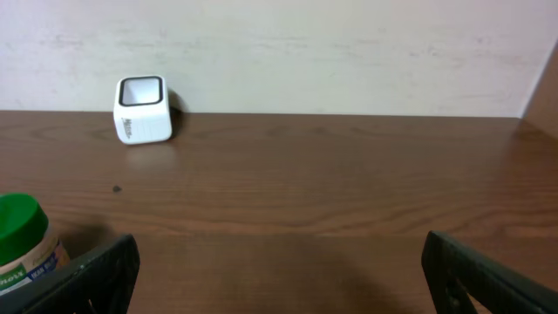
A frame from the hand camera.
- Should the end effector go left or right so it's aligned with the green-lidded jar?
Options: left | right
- left
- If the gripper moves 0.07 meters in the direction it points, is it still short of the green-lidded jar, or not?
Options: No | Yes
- Yes
